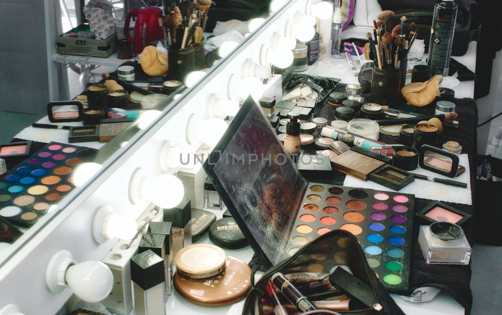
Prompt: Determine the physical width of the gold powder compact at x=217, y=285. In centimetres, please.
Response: 10 cm

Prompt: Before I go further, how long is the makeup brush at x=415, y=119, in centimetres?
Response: 16 cm

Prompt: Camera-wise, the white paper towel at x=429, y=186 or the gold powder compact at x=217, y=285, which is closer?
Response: the gold powder compact

